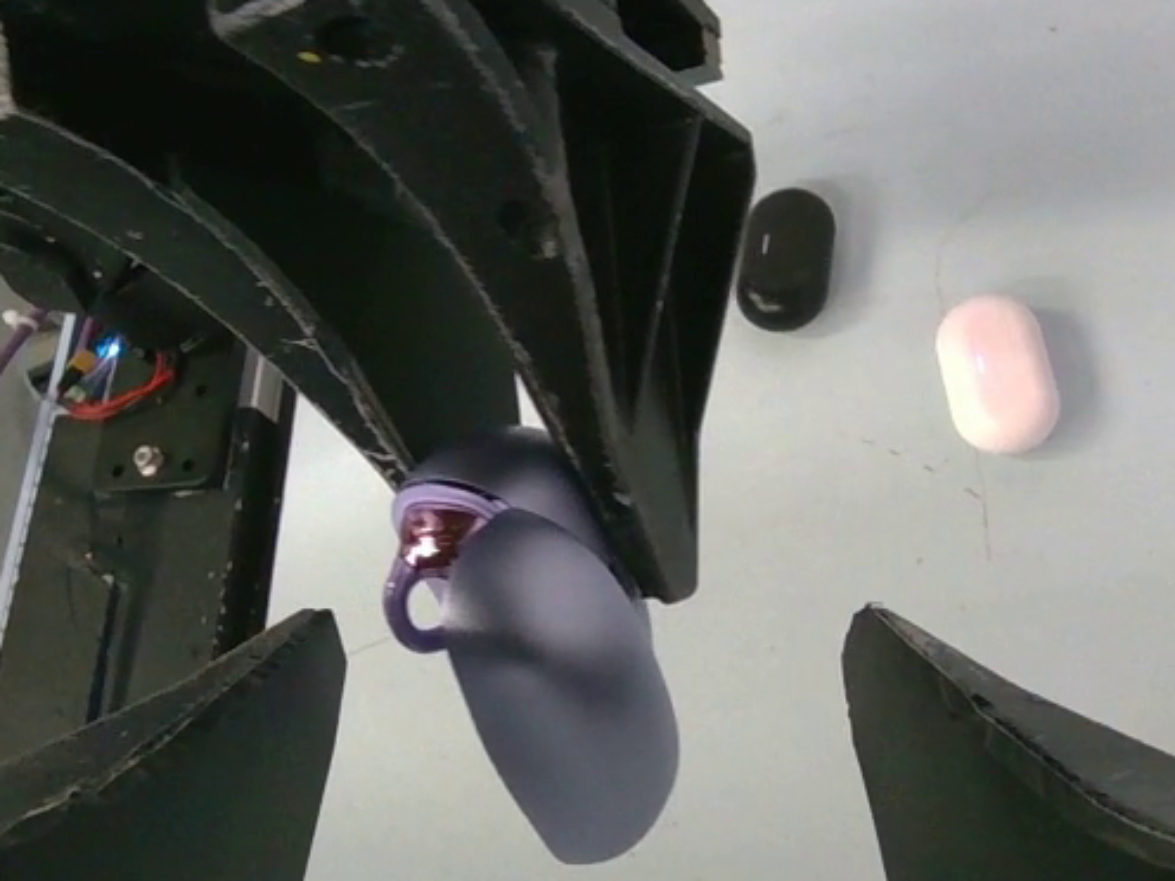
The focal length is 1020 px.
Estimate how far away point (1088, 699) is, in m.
0.36
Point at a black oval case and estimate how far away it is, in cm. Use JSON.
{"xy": [785, 254], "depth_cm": 43.0}
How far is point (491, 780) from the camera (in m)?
0.41
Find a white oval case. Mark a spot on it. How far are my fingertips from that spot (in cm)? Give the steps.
Where the fingertips would meet: pixel (592, 631), depth ≈ 14.9 cm
White oval case: pixel (998, 373), depth ≈ 38.8 cm
Forward = object depth - fingertip depth = 38.8 - 14.9 = 23.9 cm
Right of the fingertips ≈ 15.4 cm
Down from the fingertips ≈ -7.1 cm
Straight-line distance = √(forward² + right² + down²) = √(23.9² + 15.4² + (-7.1)²) = 29.3 cm
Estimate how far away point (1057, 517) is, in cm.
38.8
